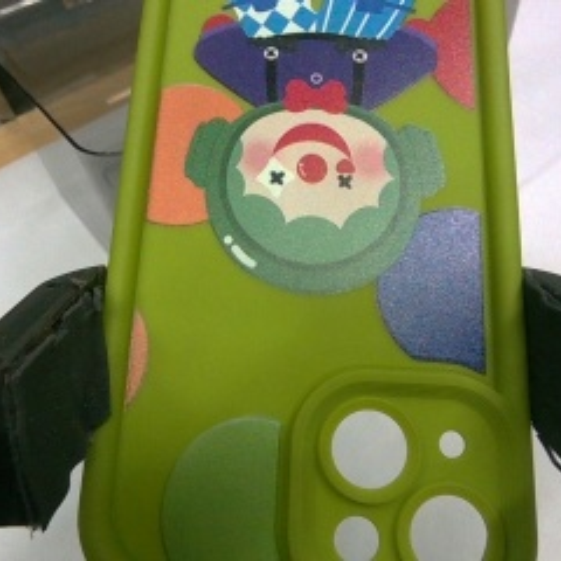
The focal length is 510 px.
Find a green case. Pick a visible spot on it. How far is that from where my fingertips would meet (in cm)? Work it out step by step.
Where the fingertips would meet: at (302, 315), depth ≈ 11.4 cm
Green case: at (316, 438), depth ≈ 8.0 cm
Ahead = object depth − fingertip depth = 8.0 − 11.4 = -3.4 cm
Right of the fingertips ≈ -0.1 cm
Down from the fingertips ≈ 1.7 cm
Total distance = √(ahead² + right² + down²) = √((-3.4)² + (-0.1)² + 1.7²) = 3.8 cm
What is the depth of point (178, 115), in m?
0.09
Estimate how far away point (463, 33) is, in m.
0.09
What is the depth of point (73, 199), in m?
0.26
